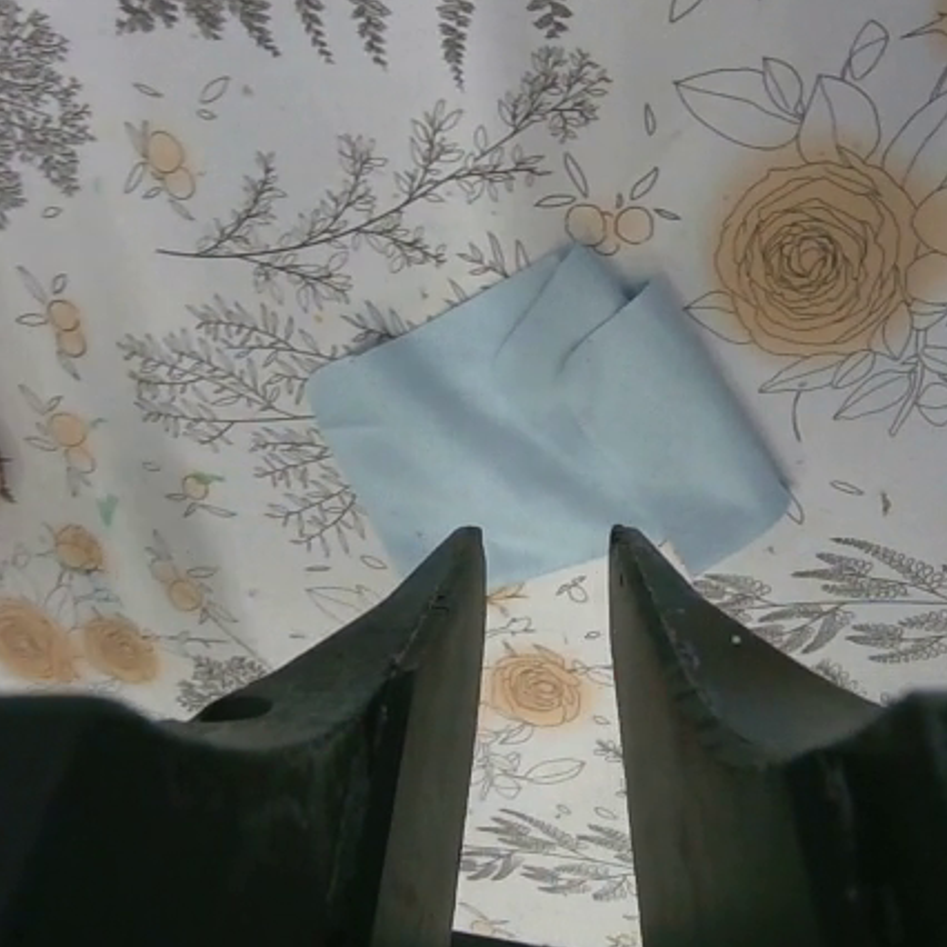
Q1. Width of the small light blue cloth seen at 559,410 please. [cm] Roughly is fine. Say it as you would aloud.
A1. seven centimetres

Q2. Along the viewing direction, how far away is the small light blue cloth seen at 559,410 (cm)? Roughly is fine. Say it as you would aloud.
A2. twenty-one centimetres

